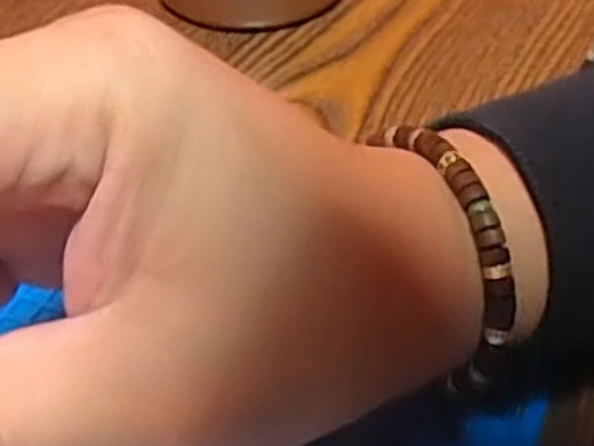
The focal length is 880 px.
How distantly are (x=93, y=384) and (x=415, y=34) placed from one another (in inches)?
10.35

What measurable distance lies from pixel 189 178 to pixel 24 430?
5.1cm

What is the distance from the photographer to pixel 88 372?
14.9 centimetres

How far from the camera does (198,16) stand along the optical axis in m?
0.379

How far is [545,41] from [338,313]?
248 millimetres

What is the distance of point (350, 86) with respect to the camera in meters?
0.344

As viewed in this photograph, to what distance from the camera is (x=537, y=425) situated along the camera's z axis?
0.763 feet

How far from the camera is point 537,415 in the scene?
234 mm

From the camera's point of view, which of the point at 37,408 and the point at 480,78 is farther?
the point at 480,78

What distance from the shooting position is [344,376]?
16.5 centimetres

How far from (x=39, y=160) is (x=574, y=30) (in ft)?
0.962

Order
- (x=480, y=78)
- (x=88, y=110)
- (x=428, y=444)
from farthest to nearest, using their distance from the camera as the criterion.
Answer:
(x=480, y=78), (x=428, y=444), (x=88, y=110)

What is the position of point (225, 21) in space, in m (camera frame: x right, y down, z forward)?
(-0.031, -0.086, 0.374)

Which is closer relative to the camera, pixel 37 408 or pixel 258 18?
pixel 37 408

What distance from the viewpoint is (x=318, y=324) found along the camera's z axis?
15.6 centimetres

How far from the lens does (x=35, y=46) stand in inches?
5.32

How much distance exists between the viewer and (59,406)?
0.149 m

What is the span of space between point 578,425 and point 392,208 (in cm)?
10.4

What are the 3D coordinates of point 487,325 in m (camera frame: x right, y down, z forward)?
(0.039, 0.021, 0.181)

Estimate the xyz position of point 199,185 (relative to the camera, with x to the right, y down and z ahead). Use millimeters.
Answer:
(-16, -6, 143)

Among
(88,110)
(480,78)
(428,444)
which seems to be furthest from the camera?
(480,78)

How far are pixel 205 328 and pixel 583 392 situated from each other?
135 mm
